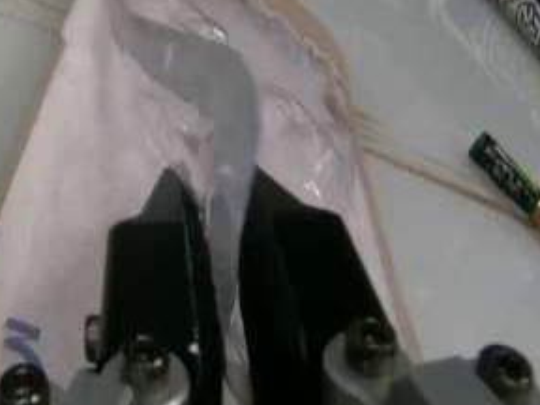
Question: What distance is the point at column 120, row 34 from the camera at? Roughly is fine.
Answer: 0.16 m

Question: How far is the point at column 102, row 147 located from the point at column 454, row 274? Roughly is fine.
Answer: 0.12 m

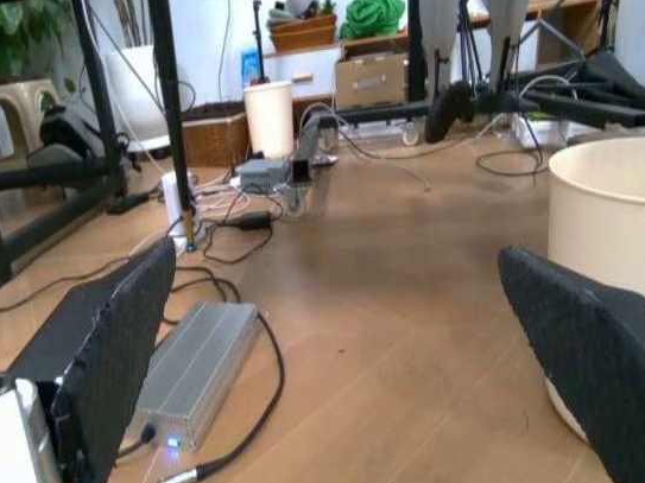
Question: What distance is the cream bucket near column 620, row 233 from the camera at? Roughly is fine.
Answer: 0.39 m

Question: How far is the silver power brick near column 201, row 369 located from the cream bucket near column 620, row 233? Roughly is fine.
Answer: 0.55 m

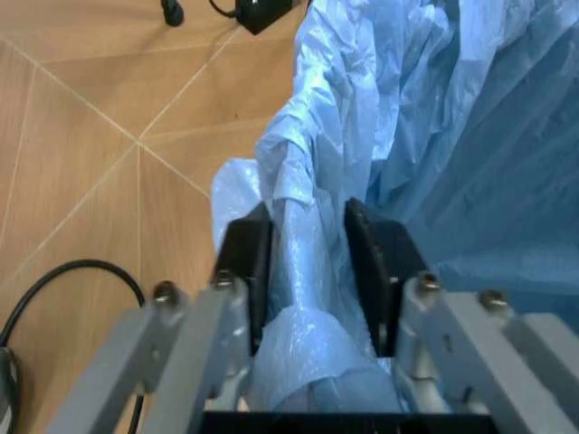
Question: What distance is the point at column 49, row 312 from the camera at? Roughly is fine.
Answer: 0.29 m

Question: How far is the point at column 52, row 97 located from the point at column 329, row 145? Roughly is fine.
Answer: 0.43 m

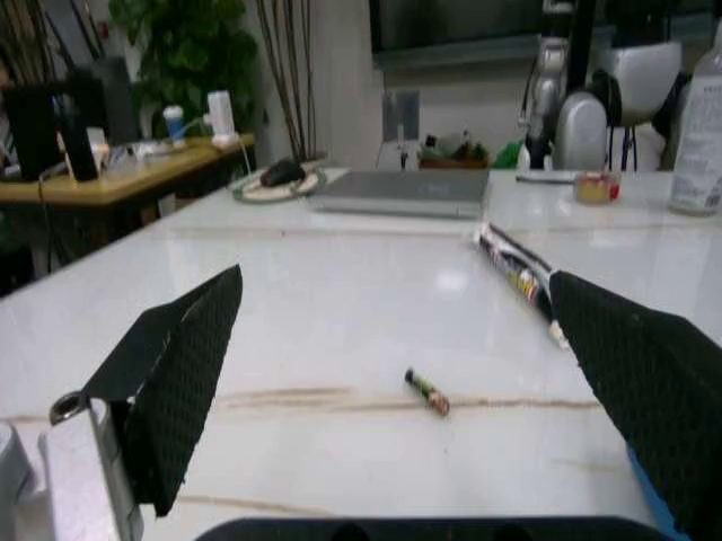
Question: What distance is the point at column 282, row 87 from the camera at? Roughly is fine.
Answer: 2.39 m

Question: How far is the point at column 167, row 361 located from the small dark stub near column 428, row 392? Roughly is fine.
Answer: 0.23 m

